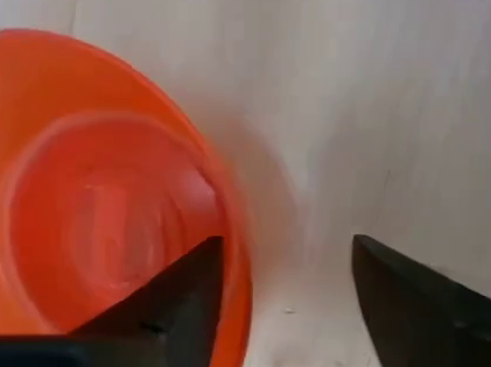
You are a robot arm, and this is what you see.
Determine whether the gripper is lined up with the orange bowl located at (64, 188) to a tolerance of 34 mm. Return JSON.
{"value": false}
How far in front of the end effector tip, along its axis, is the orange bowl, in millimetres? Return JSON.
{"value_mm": 34}
